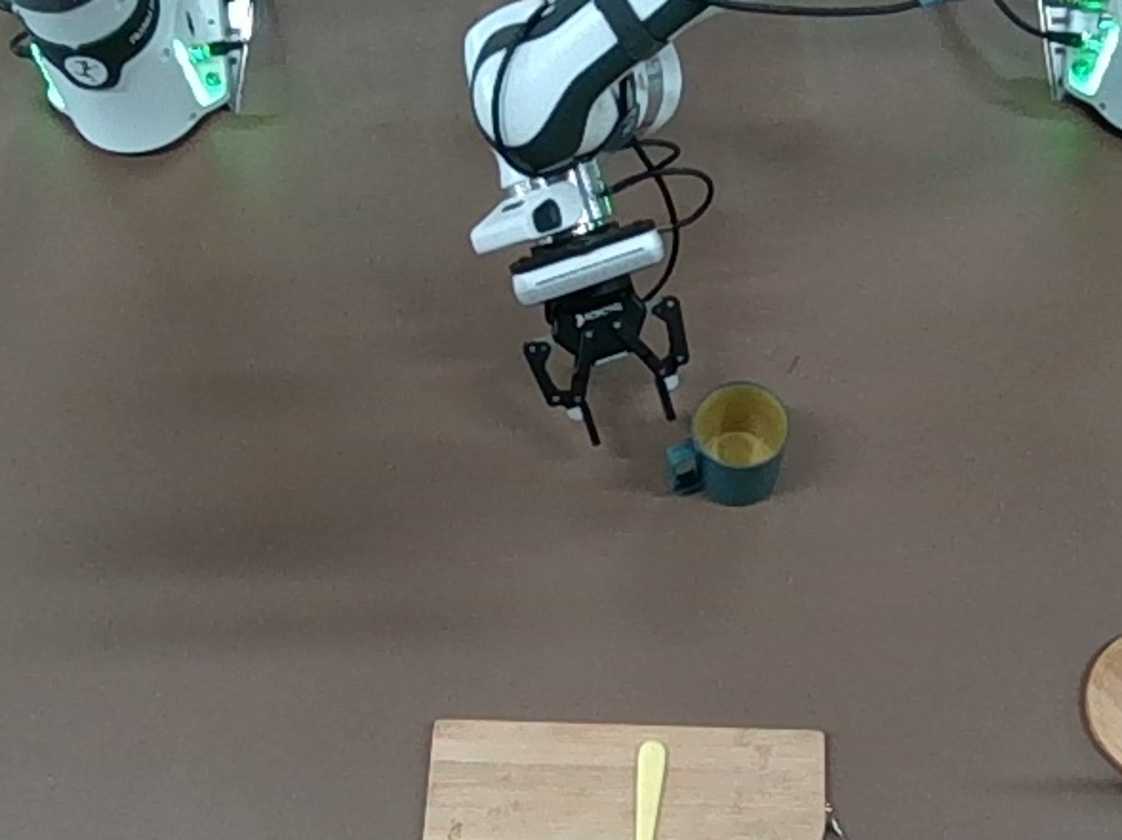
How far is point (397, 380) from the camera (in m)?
1.20
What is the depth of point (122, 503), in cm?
116.0
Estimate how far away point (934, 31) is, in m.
1.33
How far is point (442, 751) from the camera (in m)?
1.06
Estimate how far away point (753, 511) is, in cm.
114.3
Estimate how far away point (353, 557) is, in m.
1.14
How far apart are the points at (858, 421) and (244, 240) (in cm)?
63.2
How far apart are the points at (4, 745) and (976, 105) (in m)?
1.11
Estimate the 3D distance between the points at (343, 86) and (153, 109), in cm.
19.2
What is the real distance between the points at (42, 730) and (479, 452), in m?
0.45
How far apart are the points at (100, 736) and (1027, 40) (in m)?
1.14
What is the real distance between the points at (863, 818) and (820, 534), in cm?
25.4
